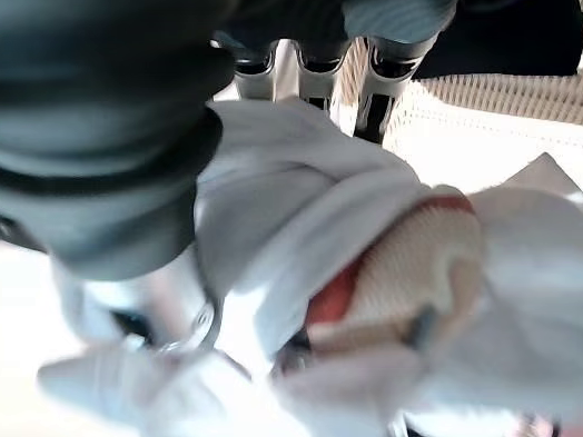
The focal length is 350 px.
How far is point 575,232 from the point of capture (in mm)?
105

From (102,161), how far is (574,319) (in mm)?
128

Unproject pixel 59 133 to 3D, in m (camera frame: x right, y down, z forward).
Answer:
(-0.032, -0.012, 0.048)

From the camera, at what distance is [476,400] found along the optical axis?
9.8cm

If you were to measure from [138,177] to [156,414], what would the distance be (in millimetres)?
69

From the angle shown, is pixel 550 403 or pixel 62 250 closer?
pixel 62 250

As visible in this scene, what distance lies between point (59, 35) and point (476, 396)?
0.394 ft

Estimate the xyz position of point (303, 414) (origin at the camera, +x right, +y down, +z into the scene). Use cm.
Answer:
(0.3, 5.3, 9.2)

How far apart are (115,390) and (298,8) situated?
102 mm

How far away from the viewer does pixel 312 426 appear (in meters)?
0.092

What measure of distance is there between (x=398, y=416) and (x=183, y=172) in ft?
0.270

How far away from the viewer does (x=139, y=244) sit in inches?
2.80

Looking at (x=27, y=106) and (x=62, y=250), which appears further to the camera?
(x=62, y=250)

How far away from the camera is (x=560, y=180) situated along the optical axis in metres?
0.122

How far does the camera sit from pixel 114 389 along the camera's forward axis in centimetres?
8.8

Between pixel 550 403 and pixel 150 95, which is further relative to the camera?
pixel 550 403

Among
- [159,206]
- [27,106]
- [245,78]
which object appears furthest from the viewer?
[245,78]

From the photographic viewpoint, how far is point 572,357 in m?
0.102

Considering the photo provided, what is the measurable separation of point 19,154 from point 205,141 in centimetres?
2.9

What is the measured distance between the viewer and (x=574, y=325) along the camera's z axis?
0.343 feet

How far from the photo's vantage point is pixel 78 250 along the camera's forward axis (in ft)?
0.221

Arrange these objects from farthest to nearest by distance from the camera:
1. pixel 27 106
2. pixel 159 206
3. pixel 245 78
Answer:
pixel 245 78 → pixel 159 206 → pixel 27 106

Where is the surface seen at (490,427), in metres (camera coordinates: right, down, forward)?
(0.061, 0.064, 0.108)
